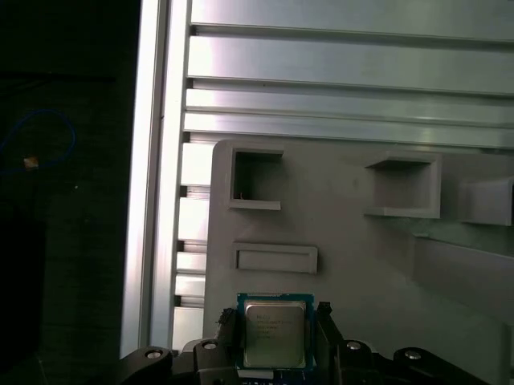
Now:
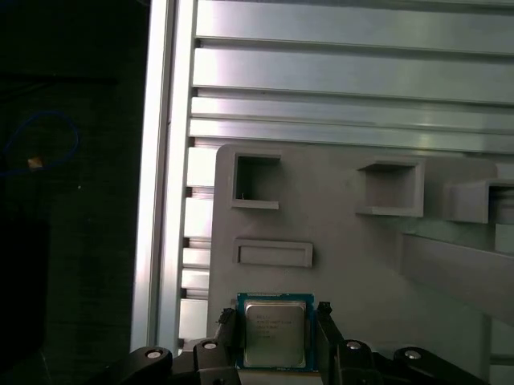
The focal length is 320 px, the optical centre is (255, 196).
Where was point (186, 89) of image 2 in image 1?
[181, 80]
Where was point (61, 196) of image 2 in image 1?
[58, 196]
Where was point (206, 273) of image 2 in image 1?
[202, 278]
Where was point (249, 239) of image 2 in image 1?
[248, 242]
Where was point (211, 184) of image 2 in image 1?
[207, 183]
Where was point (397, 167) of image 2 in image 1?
[411, 164]
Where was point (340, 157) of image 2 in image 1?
[347, 154]
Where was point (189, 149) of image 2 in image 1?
[184, 145]
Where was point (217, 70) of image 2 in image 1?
[213, 60]
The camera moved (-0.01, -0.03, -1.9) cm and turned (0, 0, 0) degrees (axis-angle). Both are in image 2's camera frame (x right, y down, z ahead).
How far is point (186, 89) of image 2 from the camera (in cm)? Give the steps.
Match in image 1: (181, 80)
Lens distortion: small
With the camera's turn undone = (181, 80) rotated by (0, 0, 0) degrees = (181, 80)
Disparity in y = 80 - 89 = -9 px, too small to triangulate
Estimated depth ≈ 25.3 cm
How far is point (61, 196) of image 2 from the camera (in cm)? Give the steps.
Match in image 1: (58, 196)
Lens distortion: small
With the camera's turn undone = (58, 196) rotated by (0, 0, 0) degrees = (58, 196)
Disparity in x = 58 - 61 = -3 px, too small to triangulate
Estimated depth ≈ 111.7 cm
